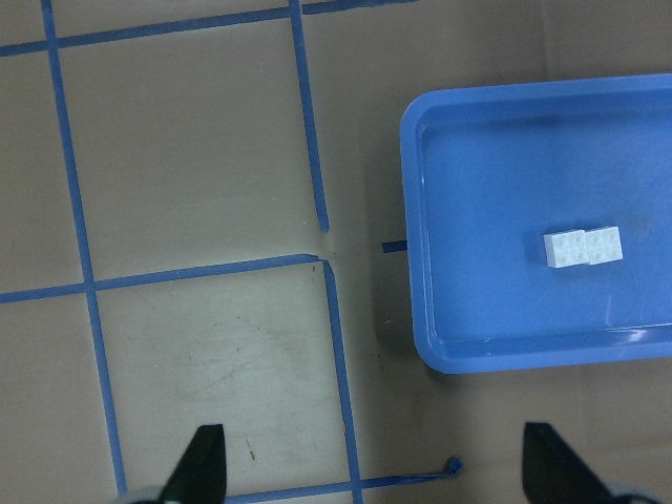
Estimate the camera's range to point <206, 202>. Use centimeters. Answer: 48.4
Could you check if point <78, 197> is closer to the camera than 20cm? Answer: no
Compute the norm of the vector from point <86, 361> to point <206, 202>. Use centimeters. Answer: 20.4
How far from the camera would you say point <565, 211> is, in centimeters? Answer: 48.3
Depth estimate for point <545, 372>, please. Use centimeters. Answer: 49.4
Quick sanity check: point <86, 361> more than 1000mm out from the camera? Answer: no
